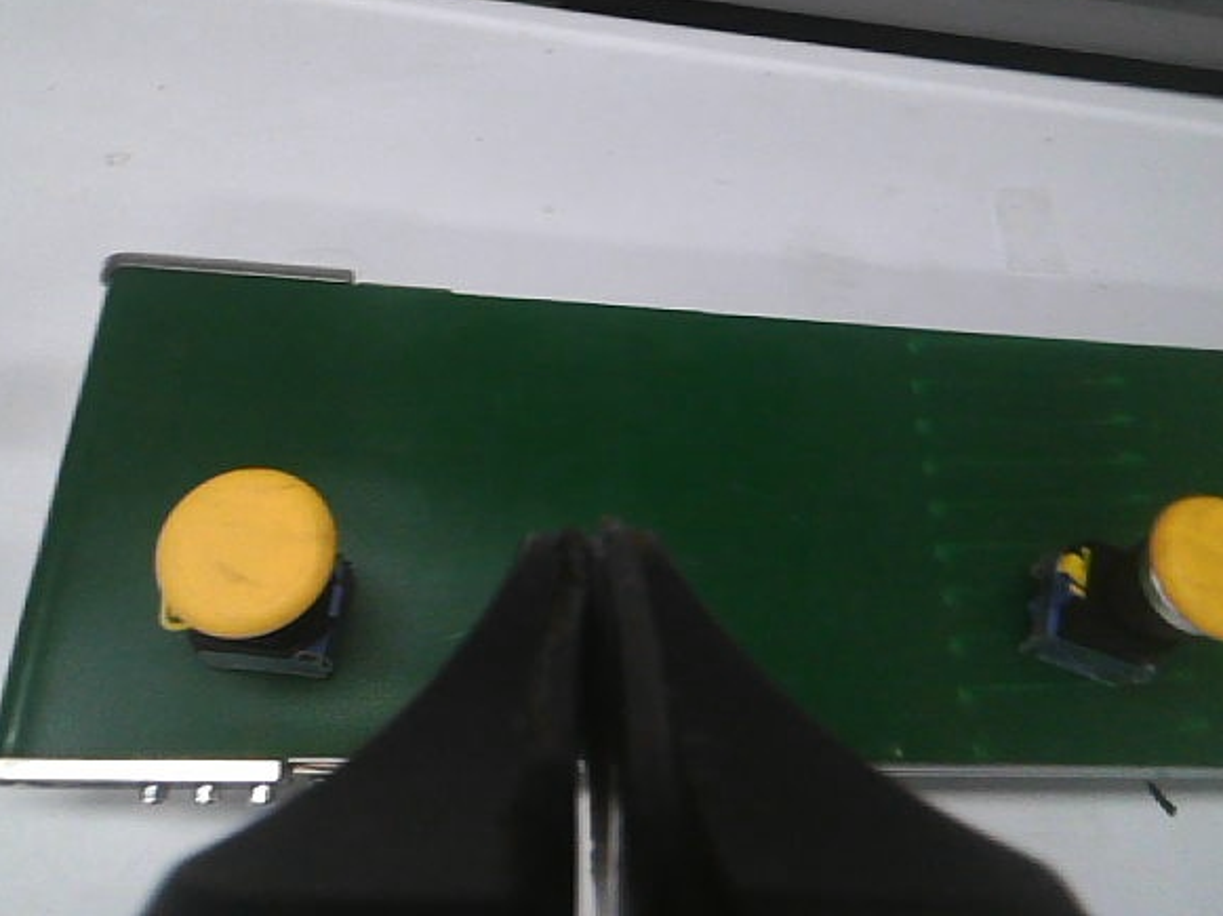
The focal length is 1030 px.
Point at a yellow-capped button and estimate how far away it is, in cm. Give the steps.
Pixel: (245, 552)
Endpoints: (156, 552), (335, 552)
Span in the image = 335 - 156 = 179 px
Physical span ≈ 4.1 cm
Depth = focal length × physical span / span in the image = 1030 × 4.1 / 179 = 23.6 cm
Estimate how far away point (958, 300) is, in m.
0.459
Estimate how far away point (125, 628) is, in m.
0.286
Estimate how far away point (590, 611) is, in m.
0.106
